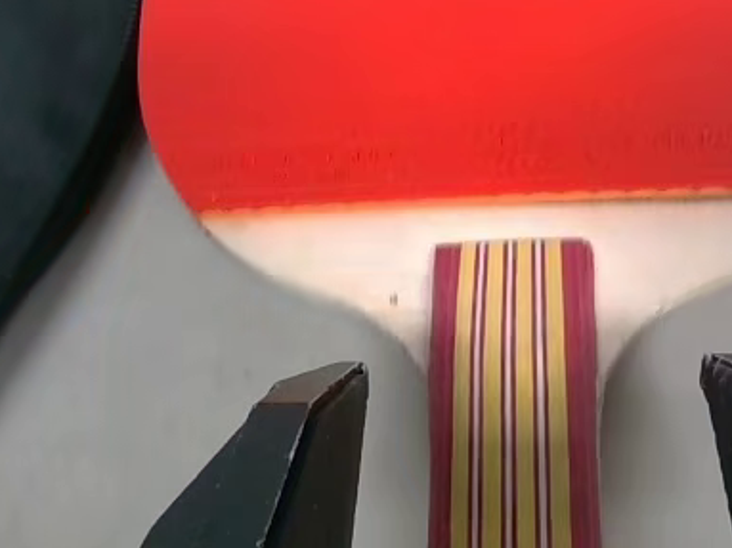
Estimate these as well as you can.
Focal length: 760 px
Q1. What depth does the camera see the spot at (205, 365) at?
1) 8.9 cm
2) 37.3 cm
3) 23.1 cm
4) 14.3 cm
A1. 4

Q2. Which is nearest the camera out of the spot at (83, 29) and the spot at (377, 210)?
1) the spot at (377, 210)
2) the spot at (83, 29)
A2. 1

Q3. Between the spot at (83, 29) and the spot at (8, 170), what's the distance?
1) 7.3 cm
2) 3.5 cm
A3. 2

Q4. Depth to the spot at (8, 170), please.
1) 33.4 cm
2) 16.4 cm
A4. 2

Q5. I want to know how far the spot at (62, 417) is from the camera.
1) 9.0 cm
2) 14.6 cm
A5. 2

